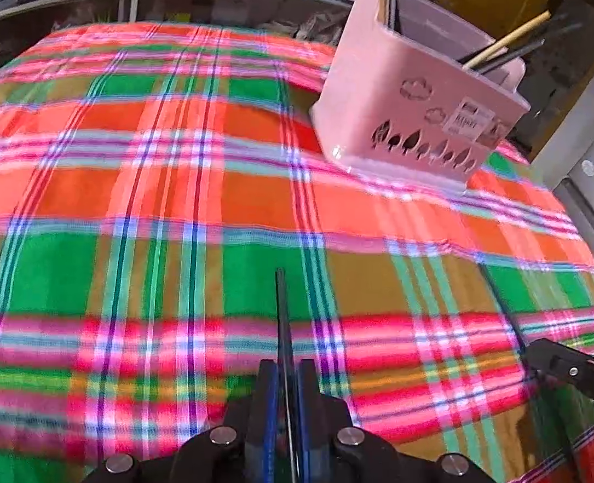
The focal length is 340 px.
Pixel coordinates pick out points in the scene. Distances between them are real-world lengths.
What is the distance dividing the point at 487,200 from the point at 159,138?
0.297m

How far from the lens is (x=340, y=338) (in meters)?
0.154

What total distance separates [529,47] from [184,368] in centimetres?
29.1

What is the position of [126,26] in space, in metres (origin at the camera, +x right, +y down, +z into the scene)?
(-0.254, -0.340, 0.389)

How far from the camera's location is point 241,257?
6.60 inches

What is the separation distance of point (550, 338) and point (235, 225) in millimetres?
249

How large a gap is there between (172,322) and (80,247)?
63 mm

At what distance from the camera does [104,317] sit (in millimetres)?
126

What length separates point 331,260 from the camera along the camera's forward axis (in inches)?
7.23

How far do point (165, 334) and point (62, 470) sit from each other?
2.89 inches

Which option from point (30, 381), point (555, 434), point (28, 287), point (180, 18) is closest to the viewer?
point (30, 381)

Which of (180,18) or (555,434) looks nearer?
(555,434)

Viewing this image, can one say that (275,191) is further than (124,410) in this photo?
Yes

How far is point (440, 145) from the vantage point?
245mm

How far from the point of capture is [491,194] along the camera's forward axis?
311 millimetres

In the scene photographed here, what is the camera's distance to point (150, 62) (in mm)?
277

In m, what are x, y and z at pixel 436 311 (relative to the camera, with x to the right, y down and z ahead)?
(0.083, 0.039, 0.184)

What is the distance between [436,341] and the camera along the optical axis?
170 millimetres

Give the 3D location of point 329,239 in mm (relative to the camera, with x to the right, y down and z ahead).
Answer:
(19, -1, 194)

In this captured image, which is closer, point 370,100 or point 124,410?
point 124,410

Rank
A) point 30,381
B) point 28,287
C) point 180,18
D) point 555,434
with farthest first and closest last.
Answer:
1. point 180,18
2. point 555,434
3. point 28,287
4. point 30,381

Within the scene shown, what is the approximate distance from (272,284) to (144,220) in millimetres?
75

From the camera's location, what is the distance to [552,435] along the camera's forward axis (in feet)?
0.484
